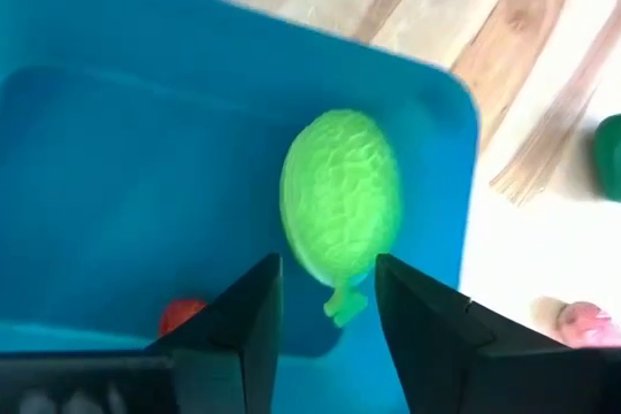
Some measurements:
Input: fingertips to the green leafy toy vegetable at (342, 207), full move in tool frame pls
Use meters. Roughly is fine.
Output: 0.00 meters to the right, 0.01 meters up and 0.03 meters forward.
